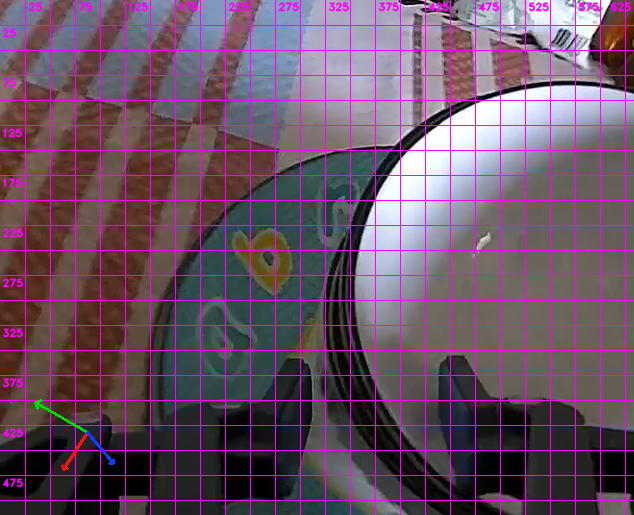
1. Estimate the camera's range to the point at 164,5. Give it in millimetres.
Roughly 340 millimeters.
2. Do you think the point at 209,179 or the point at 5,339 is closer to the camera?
Going with the point at 5,339.
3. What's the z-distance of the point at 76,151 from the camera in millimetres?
Estimated at 275 millimeters.
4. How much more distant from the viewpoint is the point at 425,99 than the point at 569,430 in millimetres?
262 millimeters more distance.
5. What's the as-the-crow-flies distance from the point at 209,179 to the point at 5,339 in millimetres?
About 114 millimeters, straight-line.
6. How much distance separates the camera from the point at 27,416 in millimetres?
The camera is 209 millimeters from the point at 27,416.
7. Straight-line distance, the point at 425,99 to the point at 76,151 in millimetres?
189 millimeters
